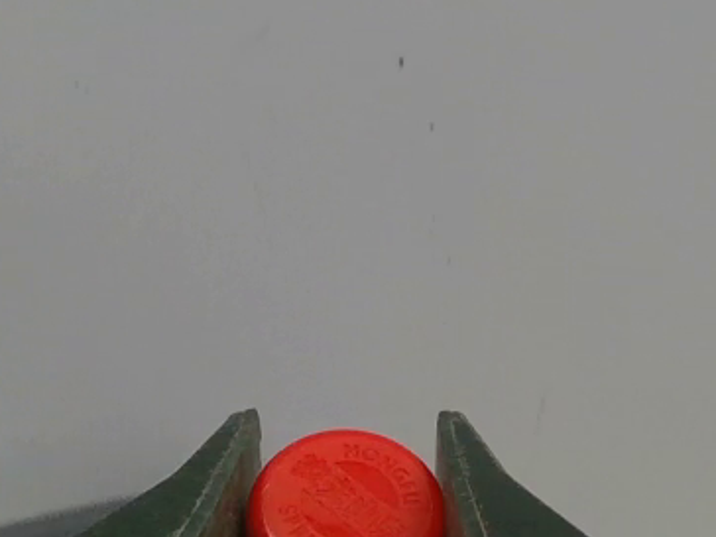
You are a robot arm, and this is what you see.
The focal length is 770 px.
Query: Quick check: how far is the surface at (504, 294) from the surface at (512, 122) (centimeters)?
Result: My estimate is 8.1 centimeters.
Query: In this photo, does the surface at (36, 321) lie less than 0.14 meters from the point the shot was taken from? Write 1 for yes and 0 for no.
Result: 0
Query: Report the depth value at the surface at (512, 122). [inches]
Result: The surface at (512, 122) sits about 13.9 inches away.
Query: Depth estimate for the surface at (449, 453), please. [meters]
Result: About 0.117 meters from the camera.
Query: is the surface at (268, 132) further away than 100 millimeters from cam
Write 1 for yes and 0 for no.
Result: 1
